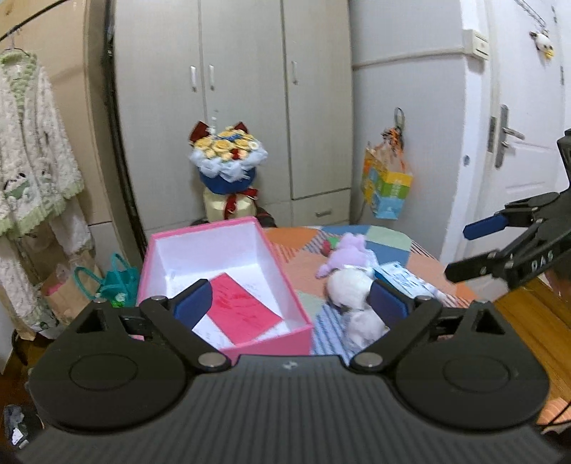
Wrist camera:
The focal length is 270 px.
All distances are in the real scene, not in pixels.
| the spot at pixel 368,124 to the spot at pixel 194,20 straight line | 91 centimetres. |
| nearer of the spot at pixel 456,198 and the spot at pixel 368,124 | The spot at pixel 456,198. |
| the spot at pixel 132,33 / the spot at pixel 404,205 distance | 131 centimetres. |
| range offset the spot at pixel 194,20 behind the spot at pixel 372,238 | 12 centimetres. |
| camera-to-spot at pixel 337,108 distance | 119 centimetres. |
